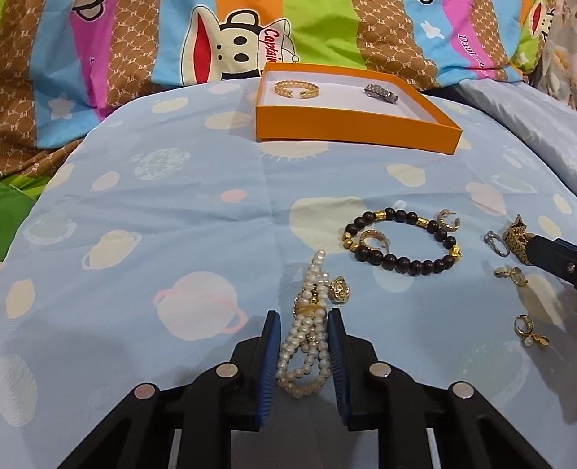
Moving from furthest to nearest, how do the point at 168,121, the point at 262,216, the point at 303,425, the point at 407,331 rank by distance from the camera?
1. the point at 168,121
2. the point at 262,216
3. the point at 407,331
4. the point at 303,425

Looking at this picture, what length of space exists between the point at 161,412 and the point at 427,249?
0.535 ft

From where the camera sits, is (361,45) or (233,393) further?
(361,45)

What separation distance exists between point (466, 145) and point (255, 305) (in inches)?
11.83

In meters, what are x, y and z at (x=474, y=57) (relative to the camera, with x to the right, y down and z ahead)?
(0.451, -0.449, 0.462)

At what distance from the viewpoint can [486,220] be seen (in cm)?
17.8

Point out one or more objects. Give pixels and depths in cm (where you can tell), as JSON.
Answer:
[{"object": "orange box", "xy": [347, 127], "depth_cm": 23.0}, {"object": "pearl necklace", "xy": [304, 350]}, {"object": "gold ring", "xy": [285, 86]}, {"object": "colourful monkey-print quilt", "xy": [257, 13], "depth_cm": 39.3}, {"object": "dark bead bracelet", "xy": [400, 239]}]

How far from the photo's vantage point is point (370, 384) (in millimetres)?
69

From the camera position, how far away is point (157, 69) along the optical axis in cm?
39.4

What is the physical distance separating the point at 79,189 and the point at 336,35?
50.9 cm

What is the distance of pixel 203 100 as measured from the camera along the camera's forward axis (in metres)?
0.32

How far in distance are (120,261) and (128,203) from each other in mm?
57

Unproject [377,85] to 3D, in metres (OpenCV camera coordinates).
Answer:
(0.126, -0.218, 0.346)

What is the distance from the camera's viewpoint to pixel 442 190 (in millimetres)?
200

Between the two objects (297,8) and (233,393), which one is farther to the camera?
(297,8)

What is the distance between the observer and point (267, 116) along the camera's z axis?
22.1cm

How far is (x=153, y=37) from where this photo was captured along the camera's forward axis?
384mm

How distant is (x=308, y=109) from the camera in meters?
0.22
